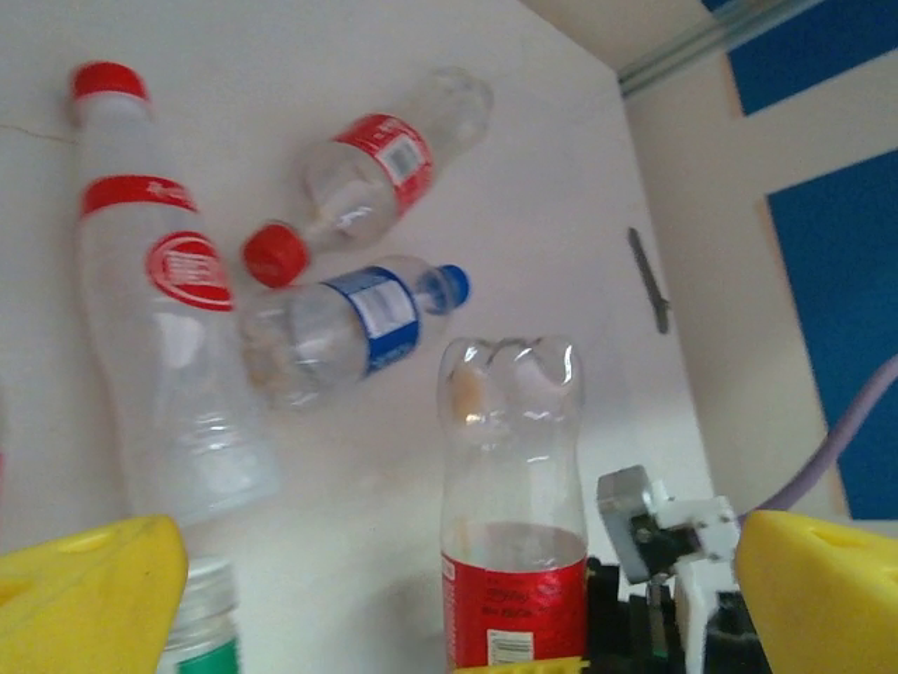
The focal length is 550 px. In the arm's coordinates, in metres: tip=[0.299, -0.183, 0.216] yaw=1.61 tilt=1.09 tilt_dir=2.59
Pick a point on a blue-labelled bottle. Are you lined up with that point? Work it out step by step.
Blue-labelled bottle: at (358, 320)
Where the gripper would land if lowered vertically: (102, 551)
Error right in the picture ≈ 0.075 m
Error up in the picture ≈ 0.106 m
Picture right, in the arm's axes = (cos(yaw), sin(yaw)) = (cos(1.61), sin(1.61)) = (-0.039, 0.999)
Picture up, in the arm's axes = (-sin(yaw), cos(yaw)) = (-0.999, -0.039)
Move = error right * picture right + error up * picture up = 0.075 * (-0.039, 0.999) + 0.106 * (-0.999, -0.039) = (-0.109, 0.071) m
Target = tip + move = (0.299, -0.183) + (-0.109, 0.071) = (0.190, -0.112) m
Length of the move = sqrt((-0.109)^2 + 0.071^2) = 0.130 m
Lined up (within 0.02 m)? 0.130 >= 0.02, so no
